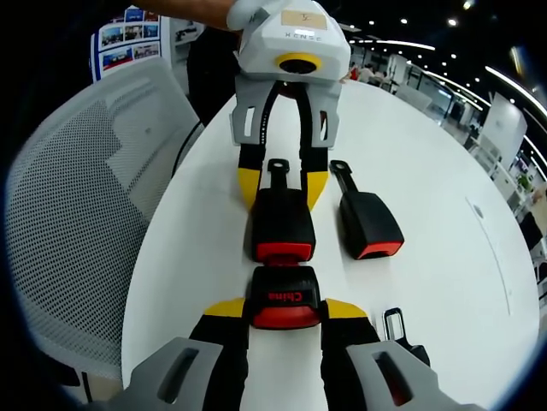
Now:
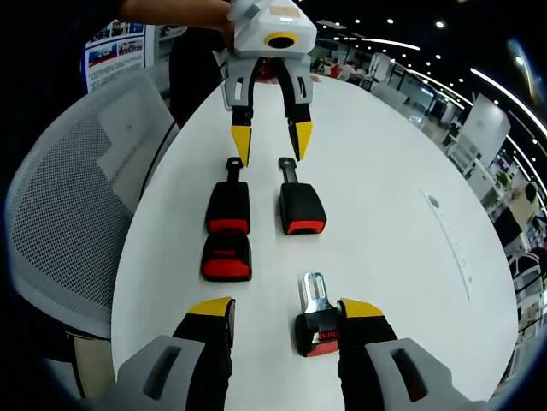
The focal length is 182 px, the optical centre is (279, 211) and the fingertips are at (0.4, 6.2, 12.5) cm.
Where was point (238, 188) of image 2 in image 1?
[288, 199]
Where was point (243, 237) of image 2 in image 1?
[308, 271]
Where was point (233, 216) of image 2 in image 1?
[291, 237]
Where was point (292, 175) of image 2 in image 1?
[349, 183]
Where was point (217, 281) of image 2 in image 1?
[274, 329]
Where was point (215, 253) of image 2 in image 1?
[272, 296]
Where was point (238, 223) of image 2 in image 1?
[298, 248]
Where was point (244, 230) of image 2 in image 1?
[304, 256]
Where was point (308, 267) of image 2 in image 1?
[383, 300]
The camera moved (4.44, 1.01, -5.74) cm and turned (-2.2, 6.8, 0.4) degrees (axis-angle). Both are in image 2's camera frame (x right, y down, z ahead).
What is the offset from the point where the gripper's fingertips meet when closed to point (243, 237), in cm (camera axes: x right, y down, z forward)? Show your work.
In image 1: (308, 271)
Lens distortion: small
Corrected for the turn = (308, 271) rotated by (2.2, -6.8, -0.4) degrees = (286, 263)
Parallax in x = 286 − 243 = 43 px
Pixels from centre = 286 − 279 = 7 px
Depth = (focal length × move right − pixels from centre × move ahead) / parallax = (182 × 4.44 − 7 × (-5.74)) / 43 = (808.08 − (-40.18)) / 43 = 848.26 / 43 = 19.7 cm
Right of the camera = (x − centre x) × depth / focal length = (243 − 279) × 19.7 / 182 = -3.9 cm
Down from the camera = (y − centre y) × depth / focal length = (237 − 211) × 19.7 / 182 = 2.8 cm
Offset = (right, down, depth) − fingertips = (-3.9, 2.8, 19.7) − (0.4, 6.2, 12.5) = (-4.3, -3.4, 7.2) cm
If I closed now, would that point be between the fingertips? no
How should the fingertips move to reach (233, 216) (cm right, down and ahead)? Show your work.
In image 1: (291, 237)
Lens distortion: small
Corrected for the turn = (291, 237) rotated by (2.2, -6.8, -0.4) degrees = (270, 230)
Parallax in x = 270 − 233 = 37 px
Pixels from centre = 270 − 279 = -9 px
Depth = (focal length × move right − pixels from centre × move ahead) / parallax = (182 × 4.44 − (-9) × (-5.74)) / 37 = (808.08 − 51.66) / 37 = 756.42 / 37 = 20.4 cm
Right of the camera = (x − centre x) × depth / focal length = (233 − 279) × 20.4 / 182 = -5.2 cm
Down from the camera = (y − centre y) × depth / focal length = (216 − 211) × 20.4 / 182 = 0.6 cm
Offset = (right, down, depth) − fingertips = (-5.2, 0.6, 20.4) − (0.4, 6.2, 12.5) = (-5.6, -5.6, 7.9) cm
If I closed now, would that point be between the fingertips? no
